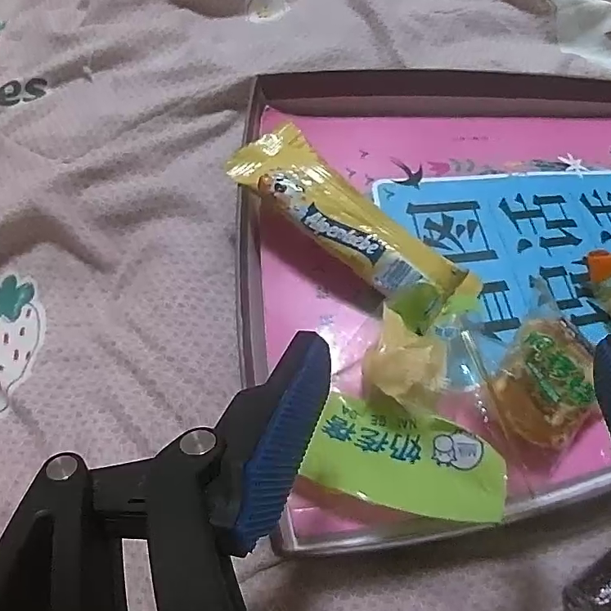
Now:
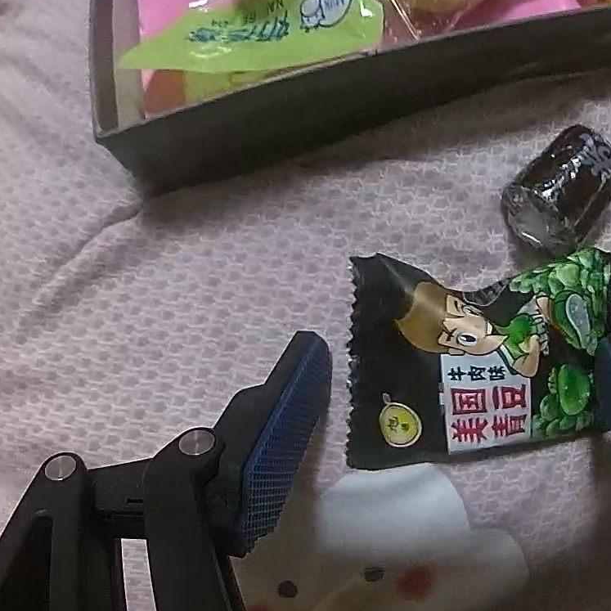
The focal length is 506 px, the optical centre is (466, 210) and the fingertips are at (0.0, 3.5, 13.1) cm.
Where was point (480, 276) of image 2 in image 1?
out of view
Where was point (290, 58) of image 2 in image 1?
[428, 499]
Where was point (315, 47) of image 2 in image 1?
[448, 490]
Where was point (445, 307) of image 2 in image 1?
out of view
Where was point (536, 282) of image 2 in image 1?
out of view
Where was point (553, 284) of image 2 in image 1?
out of view
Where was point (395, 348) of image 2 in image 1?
out of view
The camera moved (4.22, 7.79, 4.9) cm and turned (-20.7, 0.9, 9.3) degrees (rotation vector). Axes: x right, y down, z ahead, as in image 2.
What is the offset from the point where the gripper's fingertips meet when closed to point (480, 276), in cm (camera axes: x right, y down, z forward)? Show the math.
In image 1: out of view, so can't triangulate
Depth by eye ≈ 13.5 cm
Right of the camera = (x - centre x) · depth / focal length = (480 - 466) · 13.5 / 506 = 0.4 cm
Down from the camera = (y - centre y) · depth / focal length = (276 - 210) · 13.5 / 506 = 1.8 cm
From the fingertips = (right, down, depth) - fingertips = (0.4, 1.8, 13.5) - (0.0, 3.5, 13.1) = (0.4, -1.7, 0.4) cm
Between the fingers? maybe
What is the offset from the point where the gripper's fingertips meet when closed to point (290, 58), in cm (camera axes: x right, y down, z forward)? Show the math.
In image 1: (428, 499)
Lens distortion: too large to triangulate
Depth by eye ≈ 12.5 cm
Right of the camera ≈ -4.7 cm
Down from the camera ≈ -4.1 cm
From the fingertips = (right, down, depth) - fingertips = (-4.7, -4.1, 12.5) - (0.0, 3.5, 13.1) = (-4.7, -7.6, -0.6) cm
Between the fingers? no
